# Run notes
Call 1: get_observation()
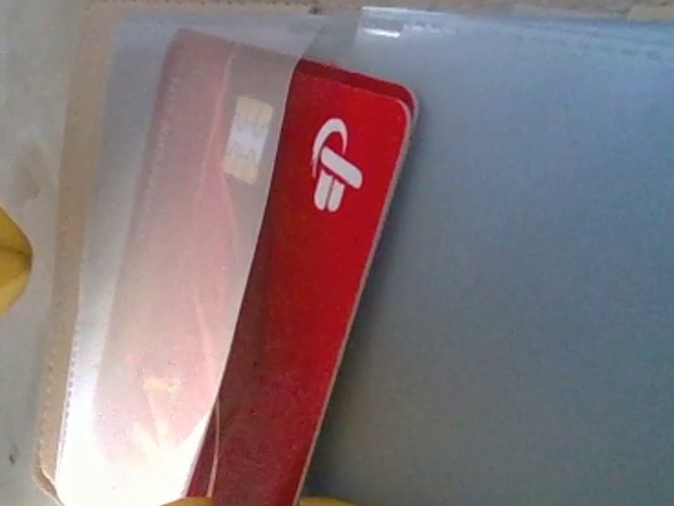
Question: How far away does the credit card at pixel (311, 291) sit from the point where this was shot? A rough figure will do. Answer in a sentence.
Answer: The z-distance from the camera to the credit card at pixel (311, 291) is 10 centimetres.

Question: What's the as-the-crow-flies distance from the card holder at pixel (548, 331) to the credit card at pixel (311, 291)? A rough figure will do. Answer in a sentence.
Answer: From the card holder at pixel (548, 331) to the credit card at pixel (311, 291) it is 3 centimetres.

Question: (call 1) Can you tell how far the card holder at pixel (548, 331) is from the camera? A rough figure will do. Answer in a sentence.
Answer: Along the camera's viewing axis, the card holder at pixel (548, 331) is 9 centimetres out.

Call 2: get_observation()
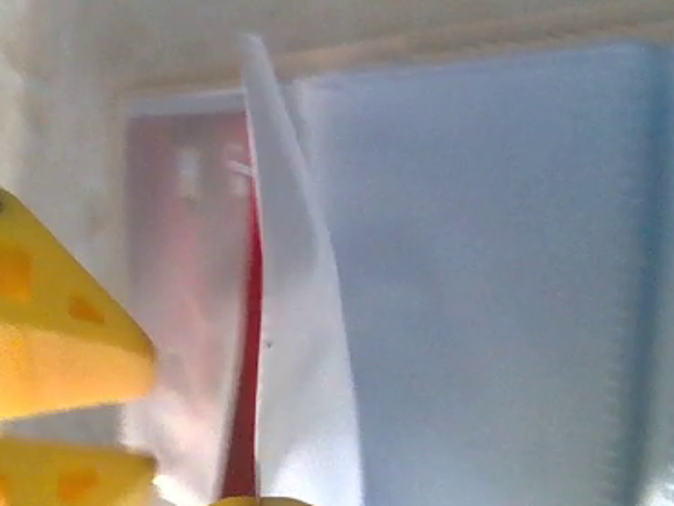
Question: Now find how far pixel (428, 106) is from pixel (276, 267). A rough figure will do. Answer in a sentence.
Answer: Pixel (428, 106) lies at a distance from pixel (276, 267) of about 4 centimetres.

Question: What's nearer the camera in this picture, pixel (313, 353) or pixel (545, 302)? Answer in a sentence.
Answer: Of pixel (313, 353) and pixel (545, 302), the camera is closer to pixel (545, 302).

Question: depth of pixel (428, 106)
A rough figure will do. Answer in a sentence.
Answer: From the viewpoint of this photo, pixel (428, 106) is 11 centimetres away.

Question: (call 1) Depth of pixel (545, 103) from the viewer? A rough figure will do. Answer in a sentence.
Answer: The camera is separated from pixel (545, 103) by 9 centimetres.

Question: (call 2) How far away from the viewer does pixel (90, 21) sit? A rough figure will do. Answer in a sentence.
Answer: From the lens, pixel (90, 21) is about 21 centimetres away.

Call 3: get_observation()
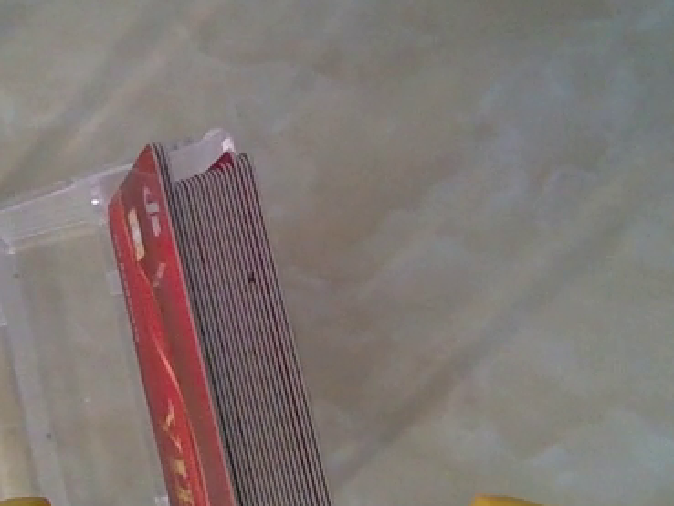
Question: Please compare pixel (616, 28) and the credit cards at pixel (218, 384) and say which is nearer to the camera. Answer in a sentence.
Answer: Of pixel (616, 28) and the credit cards at pixel (218, 384), the one in front from the camera's view is the credit cards at pixel (218, 384).

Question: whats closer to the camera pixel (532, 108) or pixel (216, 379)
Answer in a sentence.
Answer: Out of pixel (532, 108) and pixel (216, 379), closest to the camera is pixel (216, 379).

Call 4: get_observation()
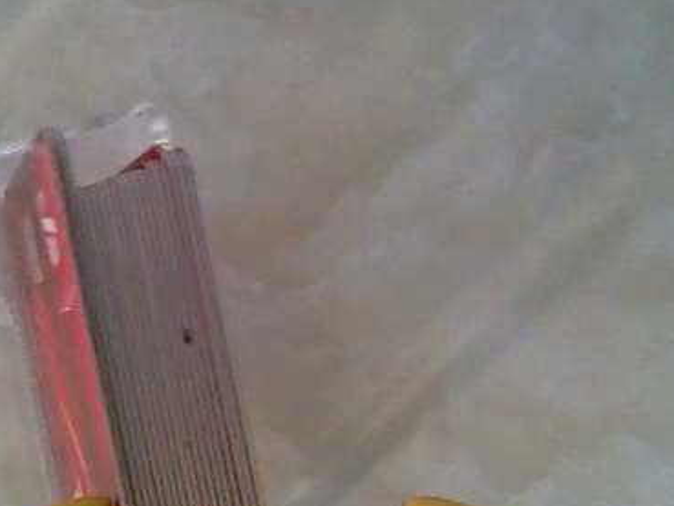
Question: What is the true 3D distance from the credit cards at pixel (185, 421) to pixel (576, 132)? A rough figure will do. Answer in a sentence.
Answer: Pixel (576, 132) lies at a distance from the credit cards at pixel (185, 421) of about 12 centimetres.

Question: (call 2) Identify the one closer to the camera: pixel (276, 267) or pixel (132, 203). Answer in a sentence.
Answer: In the comparison between pixel (276, 267) and pixel (132, 203), the closer to the camera is pixel (276, 267).

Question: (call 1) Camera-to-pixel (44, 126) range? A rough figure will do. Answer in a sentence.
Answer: Pixel (44, 126) lies at roughly 16 centimetres from the camera.

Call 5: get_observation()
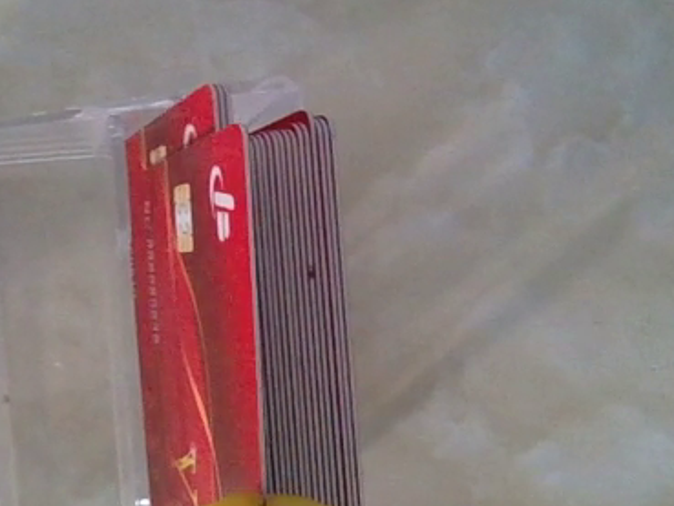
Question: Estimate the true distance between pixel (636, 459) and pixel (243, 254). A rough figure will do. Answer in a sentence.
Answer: distance from pixel (636, 459) to pixel (243, 254) is roughly 13 centimetres

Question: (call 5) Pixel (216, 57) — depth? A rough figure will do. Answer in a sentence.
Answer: Relative to the camera, pixel (216, 57) sits at a depth of 19 centimetres.

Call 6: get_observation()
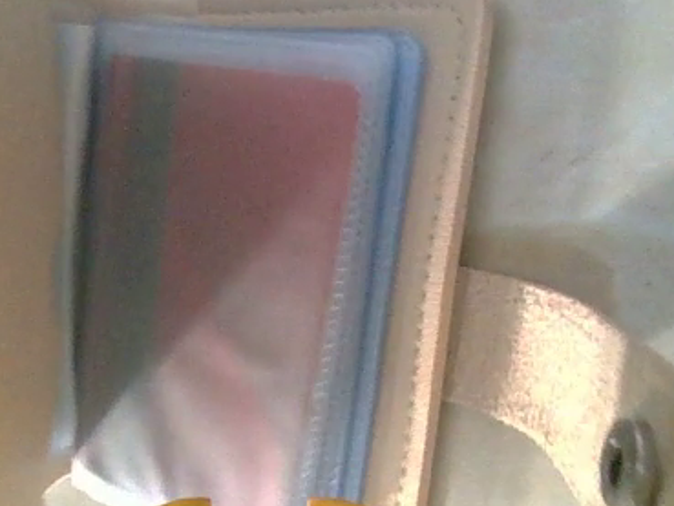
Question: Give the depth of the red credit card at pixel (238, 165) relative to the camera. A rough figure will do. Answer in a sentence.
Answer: In camera coordinates, the red credit card at pixel (238, 165) has a depth of 12 centimetres.

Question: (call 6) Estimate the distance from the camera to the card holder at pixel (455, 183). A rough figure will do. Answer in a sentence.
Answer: The card holder at pixel (455, 183) lies at roughly 11 centimetres from the camera.

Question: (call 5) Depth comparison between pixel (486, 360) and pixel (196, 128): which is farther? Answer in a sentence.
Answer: Comparing how far pixel (486, 360) and pixel (196, 128) are from the camera, the farther is pixel (486, 360).

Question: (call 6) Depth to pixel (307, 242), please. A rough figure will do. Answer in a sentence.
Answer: Pixel (307, 242) lies at roughly 12 centimetres from the camera.

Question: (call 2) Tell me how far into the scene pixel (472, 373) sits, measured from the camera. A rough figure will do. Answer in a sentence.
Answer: In camera coordinates, pixel (472, 373) has a depth of 10 centimetres.

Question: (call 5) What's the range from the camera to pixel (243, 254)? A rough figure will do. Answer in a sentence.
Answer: From where the picture was taken, pixel (243, 254) is about 10 centimetres away.

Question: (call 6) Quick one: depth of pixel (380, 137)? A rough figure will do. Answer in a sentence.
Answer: The camera is separated from pixel (380, 137) by 11 centimetres.

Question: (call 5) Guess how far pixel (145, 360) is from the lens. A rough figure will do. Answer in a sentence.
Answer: Pixel (145, 360) lies at roughly 14 centimetres from the camera.

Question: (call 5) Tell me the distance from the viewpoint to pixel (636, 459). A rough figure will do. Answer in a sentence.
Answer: Pixel (636, 459) sits 19 centimetres from the camera.

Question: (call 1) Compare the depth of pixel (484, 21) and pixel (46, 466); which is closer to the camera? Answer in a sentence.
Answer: Between pixel (484, 21) and pixel (46, 466), the one more in the foreground is pixel (484, 21).

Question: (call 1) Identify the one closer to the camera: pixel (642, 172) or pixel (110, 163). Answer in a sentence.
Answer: Looking at pixel (642, 172) and pixel (110, 163), what sits nearer the lens is pixel (642, 172).

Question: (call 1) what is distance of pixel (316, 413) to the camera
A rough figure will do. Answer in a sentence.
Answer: From the lens, pixel (316, 413) is about 10 centimetres away.

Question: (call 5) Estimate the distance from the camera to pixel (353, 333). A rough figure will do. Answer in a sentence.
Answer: Seen from the camera, pixel (353, 333) lies at a depth of 18 centimetres.

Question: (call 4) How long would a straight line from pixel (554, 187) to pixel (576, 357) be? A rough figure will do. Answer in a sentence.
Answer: Between pixel (554, 187) and pixel (576, 357), the distance is 4 centimetres.

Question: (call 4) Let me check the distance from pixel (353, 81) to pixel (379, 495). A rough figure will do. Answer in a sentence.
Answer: From pixel (353, 81) to pixel (379, 495) it is 9 centimetres.

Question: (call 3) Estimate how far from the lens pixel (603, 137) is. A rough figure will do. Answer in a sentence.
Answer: The camera sees pixel (603, 137) at a depth of 21 centimetres.

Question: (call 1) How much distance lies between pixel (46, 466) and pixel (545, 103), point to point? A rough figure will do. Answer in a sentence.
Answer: Between pixel (46, 466) and pixel (545, 103), the distance is 13 centimetres.

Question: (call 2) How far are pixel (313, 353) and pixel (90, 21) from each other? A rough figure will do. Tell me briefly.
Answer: Straight-line distance, pixel (313, 353) to pixel (90, 21): 14 centimetres.

